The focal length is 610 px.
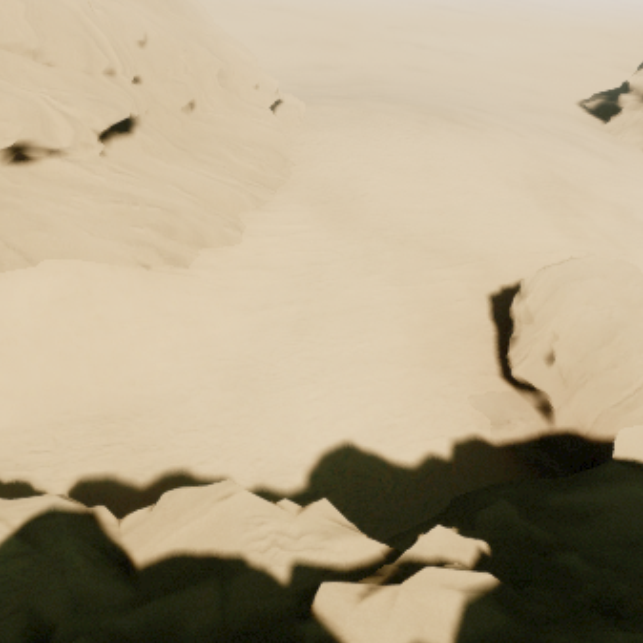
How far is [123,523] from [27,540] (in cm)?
138

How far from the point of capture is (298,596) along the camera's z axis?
7610 millimetres

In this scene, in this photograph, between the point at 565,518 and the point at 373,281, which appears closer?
the point at 565,518

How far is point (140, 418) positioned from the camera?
23.3m

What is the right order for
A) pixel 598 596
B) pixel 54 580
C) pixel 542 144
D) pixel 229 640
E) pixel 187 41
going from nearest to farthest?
pixel 229 640, pixel 54 580, pixel 598 596, pixel 187 41, pixel 542 144

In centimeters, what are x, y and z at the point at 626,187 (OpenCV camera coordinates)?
(2468, -1094, 5193)

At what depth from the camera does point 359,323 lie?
2887 cm

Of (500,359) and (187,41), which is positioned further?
(187,41)

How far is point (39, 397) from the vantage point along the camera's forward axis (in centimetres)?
2250

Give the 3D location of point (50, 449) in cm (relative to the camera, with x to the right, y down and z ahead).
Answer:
(-981, 460, 2132)

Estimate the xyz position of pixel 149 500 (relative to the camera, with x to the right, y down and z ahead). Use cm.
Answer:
(-611, 631, 2113)

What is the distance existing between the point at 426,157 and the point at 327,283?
55.4ft

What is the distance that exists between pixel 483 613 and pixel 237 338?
2097 centimetres

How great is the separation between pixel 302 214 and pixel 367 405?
41.1 ft

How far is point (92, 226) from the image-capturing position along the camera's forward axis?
25.4 meters

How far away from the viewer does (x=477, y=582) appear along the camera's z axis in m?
7.31

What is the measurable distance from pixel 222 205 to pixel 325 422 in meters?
13.1

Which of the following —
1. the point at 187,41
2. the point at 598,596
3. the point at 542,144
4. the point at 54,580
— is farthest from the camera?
the point at 542,144

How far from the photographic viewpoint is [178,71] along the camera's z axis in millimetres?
32675

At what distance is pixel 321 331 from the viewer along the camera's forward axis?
28133 millimetres

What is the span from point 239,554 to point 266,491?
1487 centimetres

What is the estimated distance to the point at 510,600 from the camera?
24.3 ft
